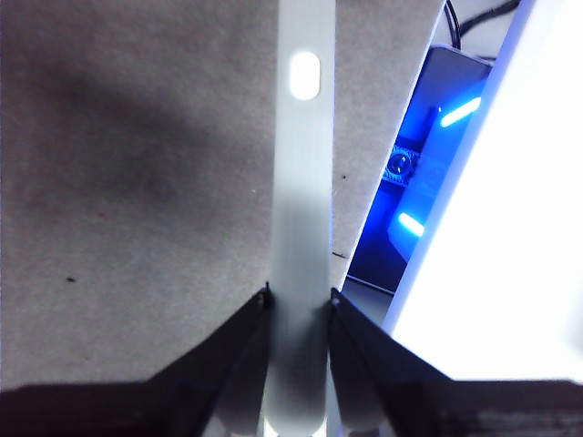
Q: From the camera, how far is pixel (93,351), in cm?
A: approximately 25.1 centimeters
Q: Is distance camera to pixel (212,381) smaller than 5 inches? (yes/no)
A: yes
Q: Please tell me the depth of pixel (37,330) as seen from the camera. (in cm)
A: approximately 24.9 centimeters
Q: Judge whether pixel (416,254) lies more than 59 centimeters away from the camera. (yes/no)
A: no
